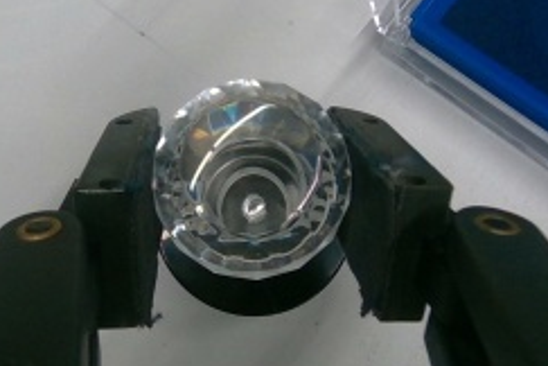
Judging by the image, how wide do you think the faceted crystal knob is? Use m.
0.037
